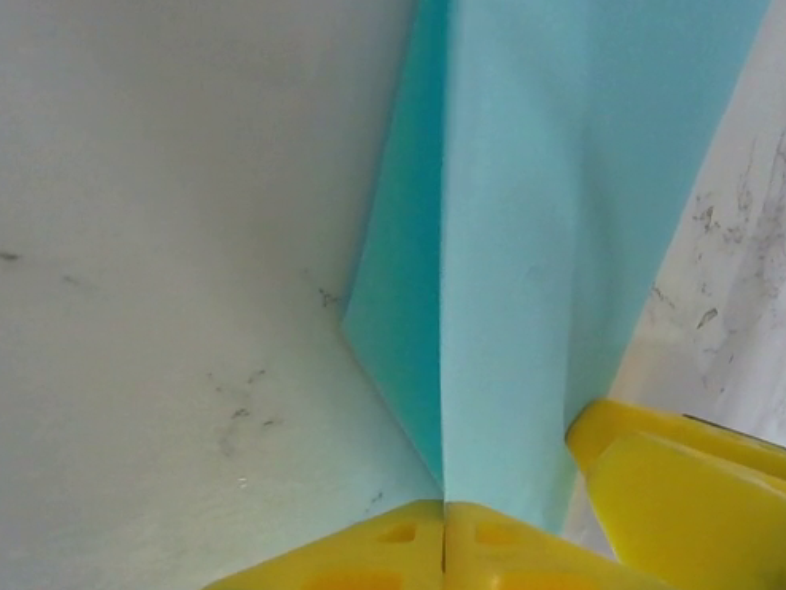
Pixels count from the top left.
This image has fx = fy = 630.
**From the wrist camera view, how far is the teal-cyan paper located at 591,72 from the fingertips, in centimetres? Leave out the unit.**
8

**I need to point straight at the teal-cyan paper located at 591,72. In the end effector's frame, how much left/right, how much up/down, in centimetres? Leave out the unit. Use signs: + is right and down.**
2, -6

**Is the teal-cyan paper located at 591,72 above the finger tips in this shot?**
yes

